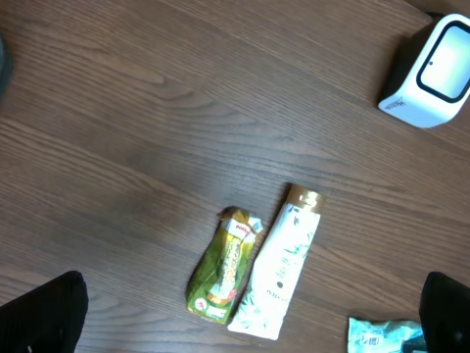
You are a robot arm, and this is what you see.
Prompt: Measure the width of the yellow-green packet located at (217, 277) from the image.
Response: 2.1 inches

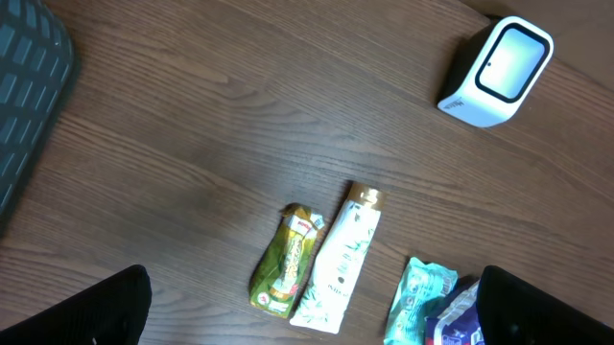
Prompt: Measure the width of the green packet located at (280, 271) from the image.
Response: 2.2 inches

